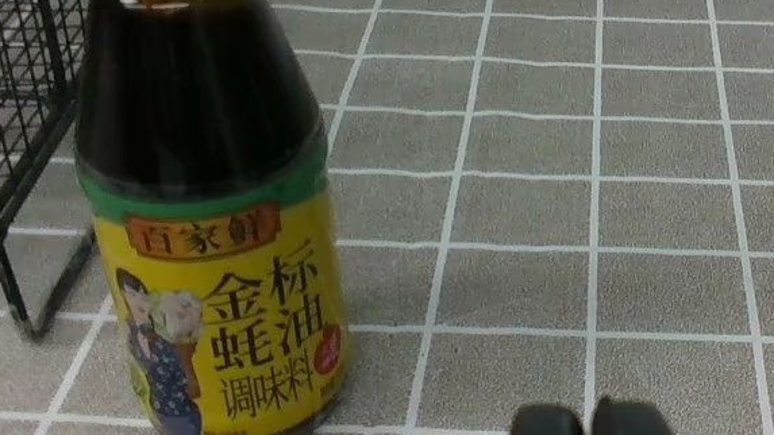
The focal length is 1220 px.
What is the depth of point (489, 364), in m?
0.34
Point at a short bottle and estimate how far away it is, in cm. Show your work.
Pixel: (201, 123)
Endpoints: (80, 87), (298, 63)
Apparent span = √((298 - 80)² + (87 - 63)²) = 219 px
Physical span ≈ 4.6 cm
Depth = focal length · physical span / apparent span = 1220 · 4.6 / 219 = 25.6 cm
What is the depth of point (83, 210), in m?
0.40
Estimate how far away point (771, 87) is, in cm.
46.3
